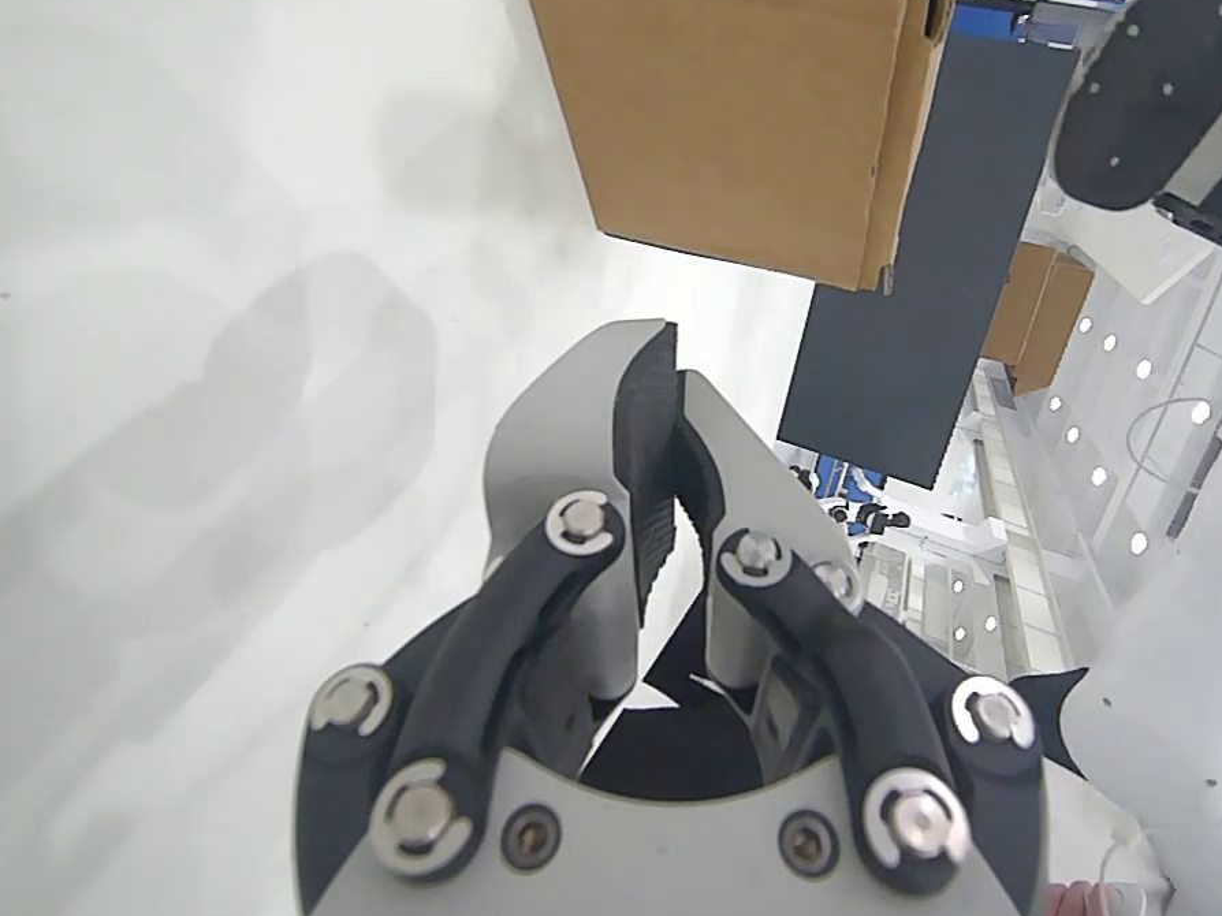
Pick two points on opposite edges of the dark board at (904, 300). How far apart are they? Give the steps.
True size ≈ 73.0 cm
Edge pixels: (850, 461), (993, 38)
Size in the image = √((993 - 850)² + (461 - 38)²) = 447 px
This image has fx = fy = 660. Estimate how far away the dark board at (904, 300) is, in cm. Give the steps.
Depth = focal length × true size / size in the image = 660 × 73.0 / 447 = 107.8 cm
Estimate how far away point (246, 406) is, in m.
0.107
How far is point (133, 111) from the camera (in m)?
0.080
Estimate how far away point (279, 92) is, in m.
0.098
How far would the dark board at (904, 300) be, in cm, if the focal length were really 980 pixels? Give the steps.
Depth = focal length × true size / size in the image = 980 × 73.0 / 447 = 160.0 cm
